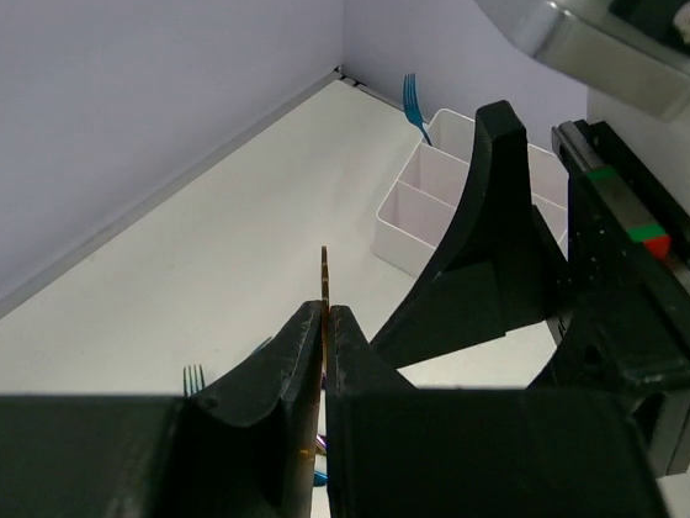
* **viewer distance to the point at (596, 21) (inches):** 3
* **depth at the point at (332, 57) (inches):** 33
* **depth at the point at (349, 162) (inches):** 28
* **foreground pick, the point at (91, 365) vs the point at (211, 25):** point at (91, 365)
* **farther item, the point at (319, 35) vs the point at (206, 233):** point at (319, 35)
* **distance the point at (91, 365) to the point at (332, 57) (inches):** 24
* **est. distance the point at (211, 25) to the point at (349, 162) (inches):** 10
